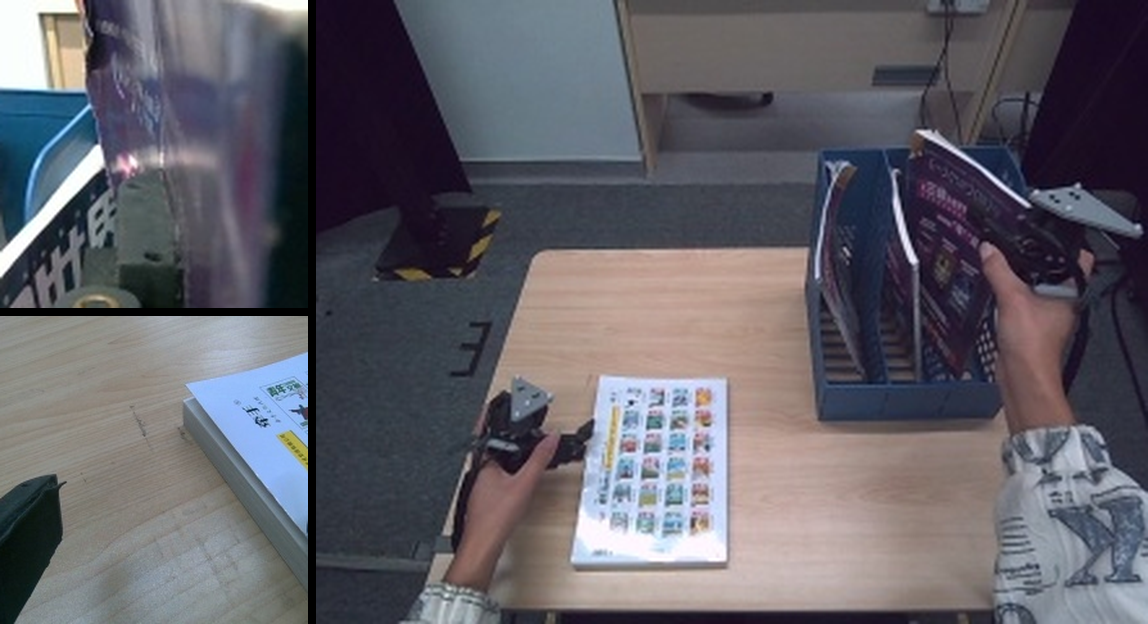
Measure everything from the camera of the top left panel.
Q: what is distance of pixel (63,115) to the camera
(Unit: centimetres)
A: 27.8
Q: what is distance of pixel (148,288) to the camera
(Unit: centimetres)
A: 8.1
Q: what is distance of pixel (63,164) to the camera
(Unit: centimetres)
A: 22.8
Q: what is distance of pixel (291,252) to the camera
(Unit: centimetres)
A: 4.2
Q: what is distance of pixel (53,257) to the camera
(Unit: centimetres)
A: 20.3
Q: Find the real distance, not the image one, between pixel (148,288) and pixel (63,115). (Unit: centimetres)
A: 20.6
